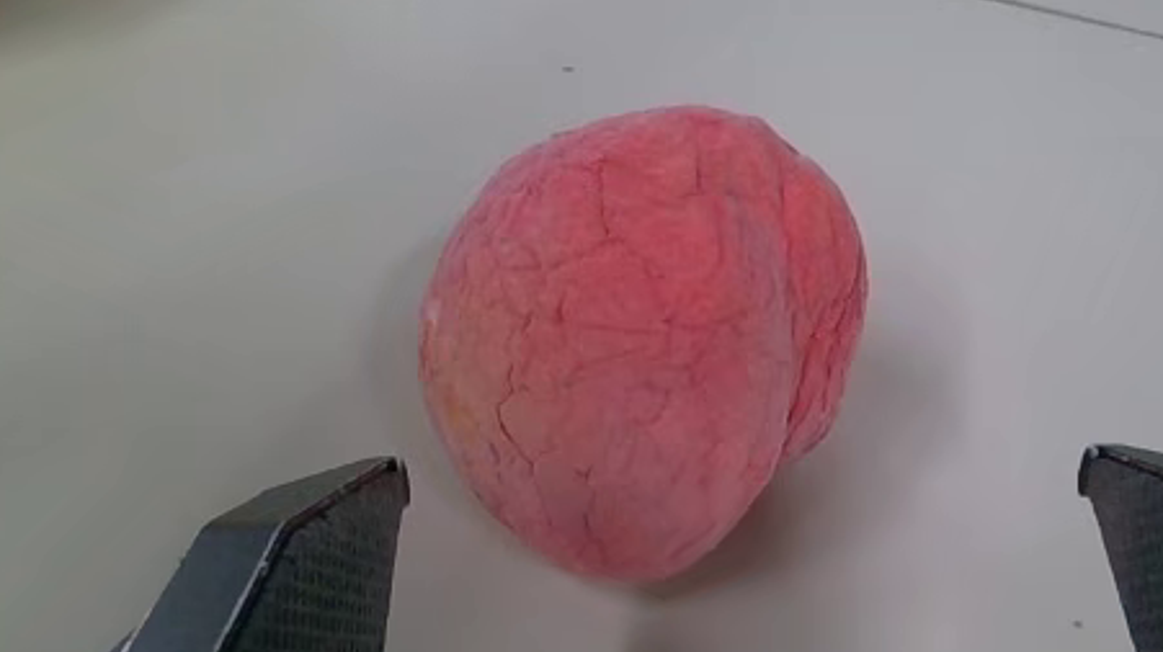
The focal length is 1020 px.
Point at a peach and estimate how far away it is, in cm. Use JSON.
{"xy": [643, 338], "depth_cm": 12.2}
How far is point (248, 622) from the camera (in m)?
0.066
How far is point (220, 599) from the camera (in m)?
0.067
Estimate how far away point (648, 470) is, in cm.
12.5
